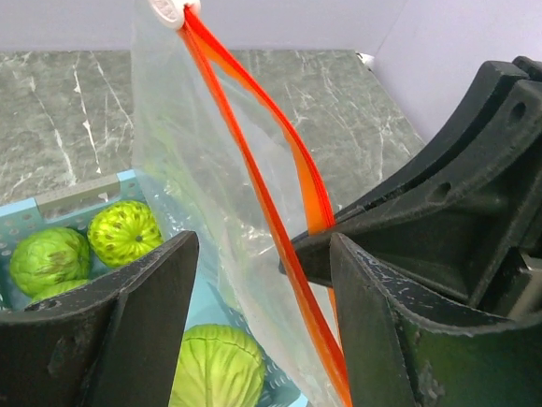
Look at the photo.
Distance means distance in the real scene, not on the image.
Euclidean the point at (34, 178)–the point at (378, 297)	49 cm
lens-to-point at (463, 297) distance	14 cm
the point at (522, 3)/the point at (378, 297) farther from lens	the point at (522, 3)
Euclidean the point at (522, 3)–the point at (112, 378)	76 cm
